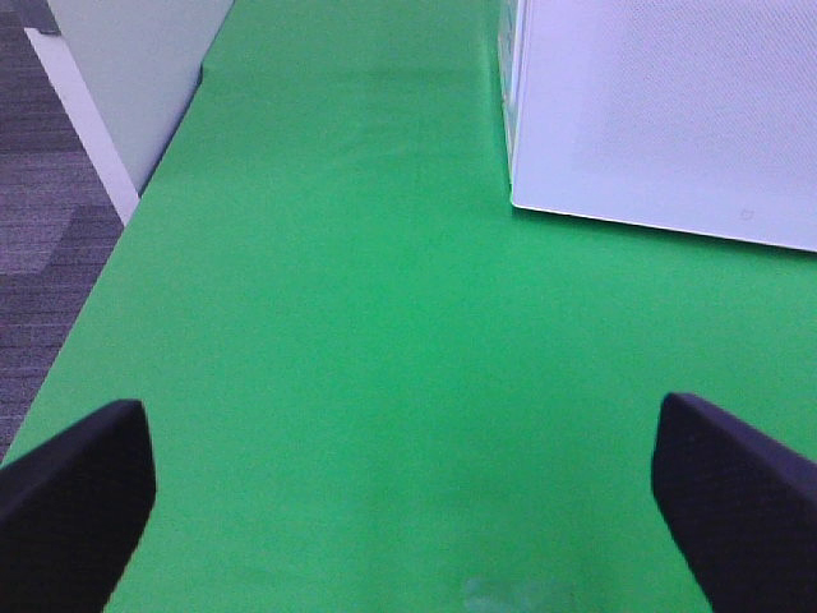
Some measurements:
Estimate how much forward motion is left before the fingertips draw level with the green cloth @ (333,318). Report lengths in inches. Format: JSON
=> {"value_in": 13.1}
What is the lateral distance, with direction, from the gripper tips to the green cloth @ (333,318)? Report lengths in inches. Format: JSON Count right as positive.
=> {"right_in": -2.0}
